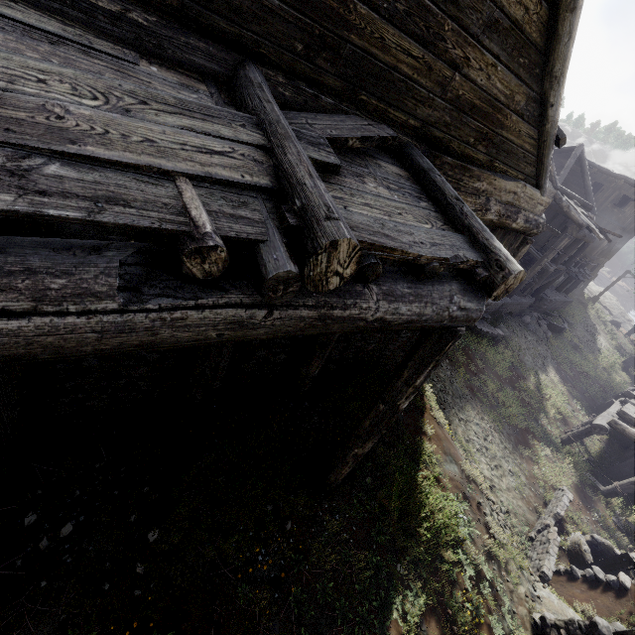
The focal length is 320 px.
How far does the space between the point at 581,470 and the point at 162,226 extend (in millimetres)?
18550

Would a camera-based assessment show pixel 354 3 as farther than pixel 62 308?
Yes

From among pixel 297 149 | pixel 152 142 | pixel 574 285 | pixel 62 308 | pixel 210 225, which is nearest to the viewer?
pixel 62 308

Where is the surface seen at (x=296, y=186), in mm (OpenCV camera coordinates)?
(-143, -884, 2135)

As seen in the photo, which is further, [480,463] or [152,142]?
[480,463]

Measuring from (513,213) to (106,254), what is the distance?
6986 mm

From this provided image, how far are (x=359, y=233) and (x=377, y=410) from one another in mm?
3041

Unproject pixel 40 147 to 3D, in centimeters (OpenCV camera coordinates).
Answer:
(-130, -80, 149)

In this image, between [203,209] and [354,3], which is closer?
[203,209]

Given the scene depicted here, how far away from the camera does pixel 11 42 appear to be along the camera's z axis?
6.12 ft

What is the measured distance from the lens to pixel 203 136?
210cm

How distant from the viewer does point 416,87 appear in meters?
3.80

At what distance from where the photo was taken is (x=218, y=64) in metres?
2.81

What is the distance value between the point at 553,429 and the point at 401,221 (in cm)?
1756

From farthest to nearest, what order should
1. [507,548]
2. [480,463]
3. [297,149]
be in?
[480,463] → [507,548] → [297,149]

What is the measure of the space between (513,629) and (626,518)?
12361 millimetres

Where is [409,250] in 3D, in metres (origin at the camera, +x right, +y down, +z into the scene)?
(0.75, -0.55, 2.59)

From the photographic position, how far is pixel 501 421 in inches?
531

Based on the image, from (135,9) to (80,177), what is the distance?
1.94 m

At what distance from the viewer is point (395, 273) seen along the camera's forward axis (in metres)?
2.83

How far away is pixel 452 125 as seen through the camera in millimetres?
4410

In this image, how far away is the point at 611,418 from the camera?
550 inches

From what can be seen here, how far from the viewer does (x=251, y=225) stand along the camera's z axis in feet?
6.30
